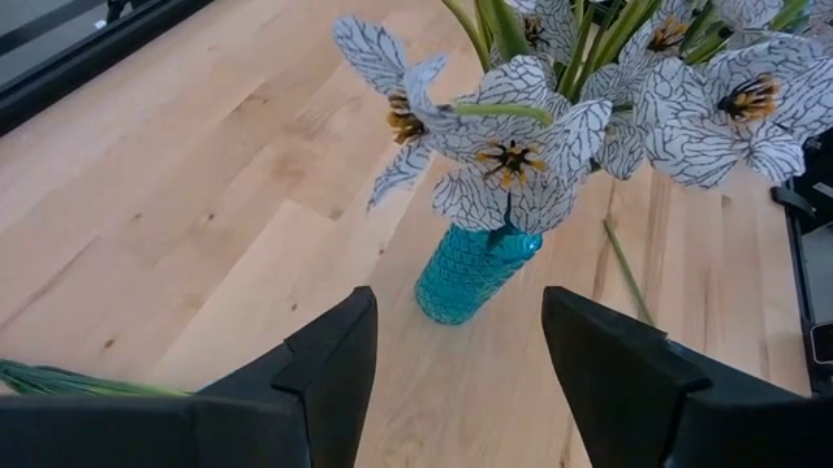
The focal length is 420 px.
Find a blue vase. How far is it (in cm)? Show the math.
Position in the image: (473, 264)
Opposite edges: (445, 235), (498, 289)
Size in the image = √((498 - 445)² + (289 - 235)²) = 76 px
Actual size ≈ 5.1 cm
Distance from the camera = focal length × actual size / size in the image = 420 × 5.1 / 76 = 28.2 cm
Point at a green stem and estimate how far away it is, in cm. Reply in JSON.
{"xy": [641, 299], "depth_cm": 40.5}
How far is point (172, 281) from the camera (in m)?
0.30
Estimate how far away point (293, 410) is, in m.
0.05
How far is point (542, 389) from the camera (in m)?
0.33
